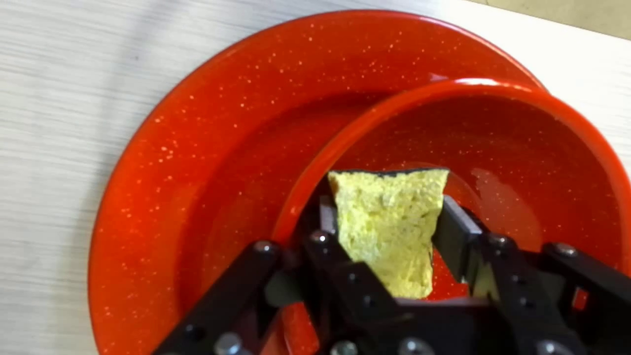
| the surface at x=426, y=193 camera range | 152 mm |
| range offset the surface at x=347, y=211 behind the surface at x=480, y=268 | 40 mm |
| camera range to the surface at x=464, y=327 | 90 mm |
